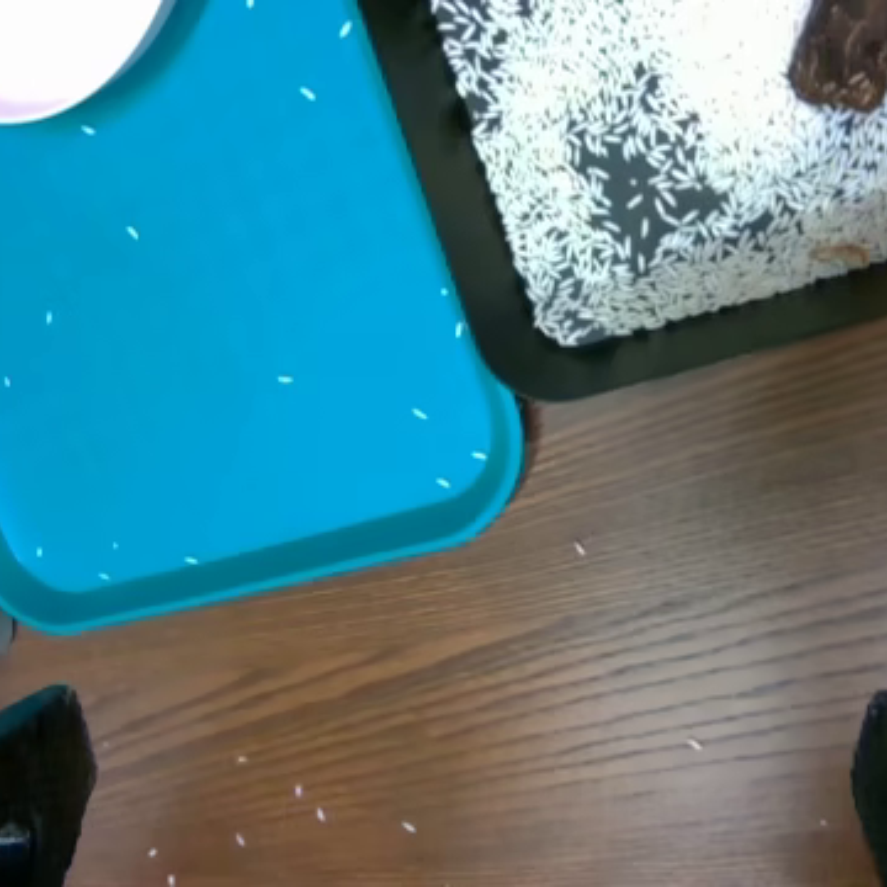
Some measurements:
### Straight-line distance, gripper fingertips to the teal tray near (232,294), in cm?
26.1 centimetres

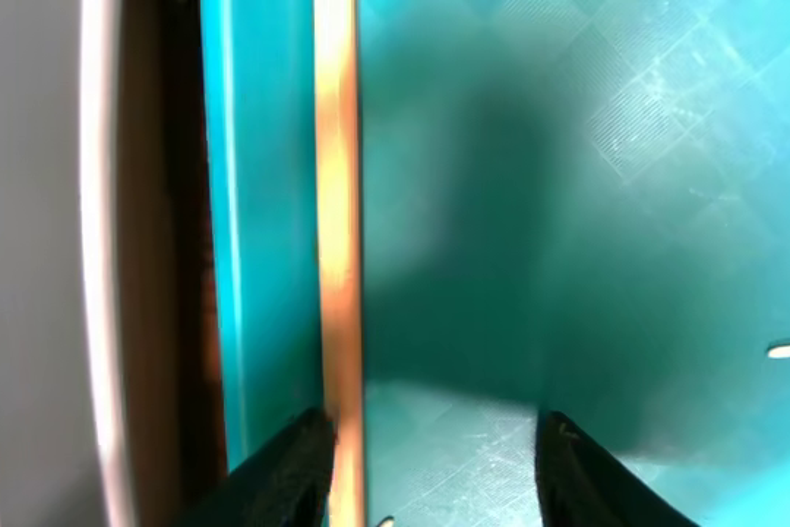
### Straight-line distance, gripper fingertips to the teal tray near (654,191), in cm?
6.2 centimetres

